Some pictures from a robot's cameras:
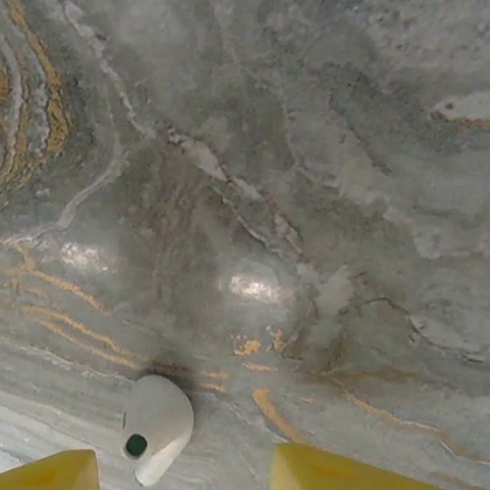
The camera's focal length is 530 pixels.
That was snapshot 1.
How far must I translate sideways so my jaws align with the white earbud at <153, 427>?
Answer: left by 6 millimeters
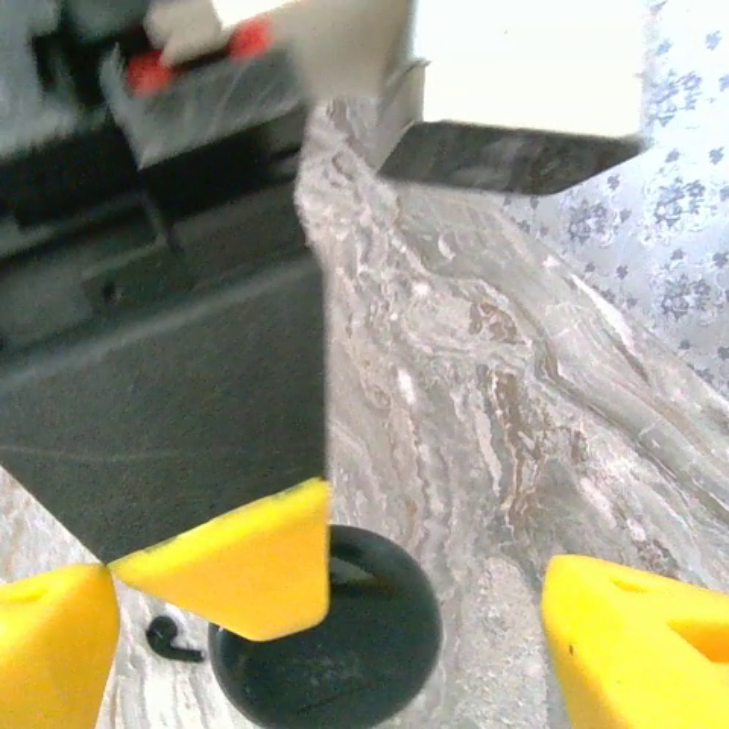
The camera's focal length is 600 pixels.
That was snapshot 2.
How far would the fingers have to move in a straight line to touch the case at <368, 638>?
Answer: 28 millimeters
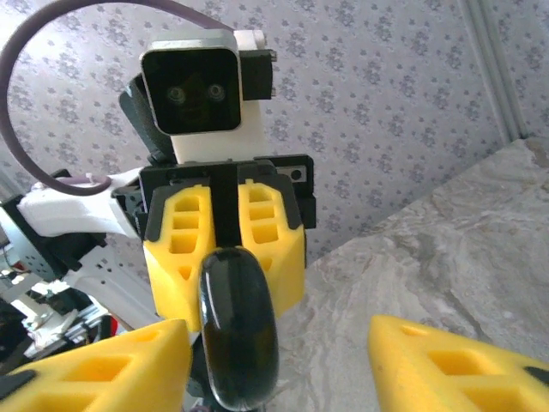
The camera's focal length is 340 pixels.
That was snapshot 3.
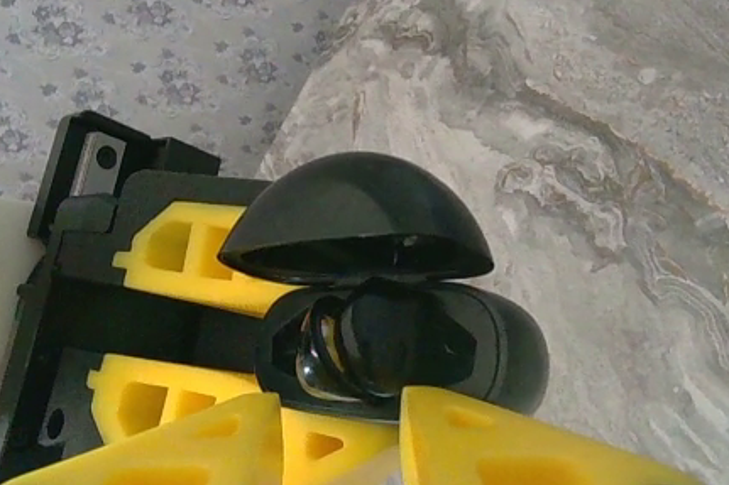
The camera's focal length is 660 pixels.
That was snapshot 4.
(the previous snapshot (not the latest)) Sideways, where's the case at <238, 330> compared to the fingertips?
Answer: left by 11 millimeters
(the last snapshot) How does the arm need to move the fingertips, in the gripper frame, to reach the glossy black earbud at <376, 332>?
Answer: right by 5 millimeters, up by 11 millimeters and forward by 6 millimeters
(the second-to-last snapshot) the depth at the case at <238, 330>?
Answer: 86 millimeters
